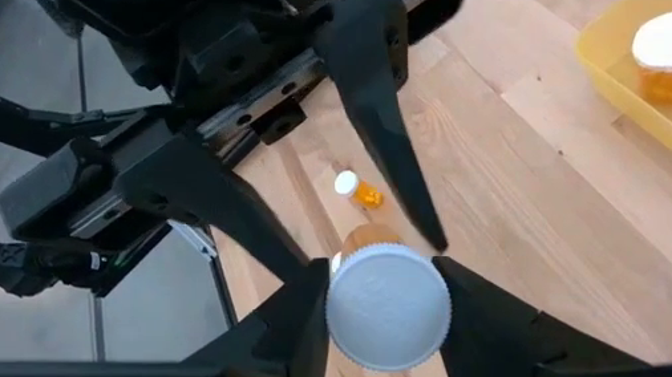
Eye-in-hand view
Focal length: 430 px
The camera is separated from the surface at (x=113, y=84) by 10 ft.
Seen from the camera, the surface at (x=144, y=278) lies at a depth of 7 ft.
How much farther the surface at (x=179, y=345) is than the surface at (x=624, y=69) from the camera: 5 ft.
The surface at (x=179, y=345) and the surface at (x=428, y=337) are 6 ft apart.
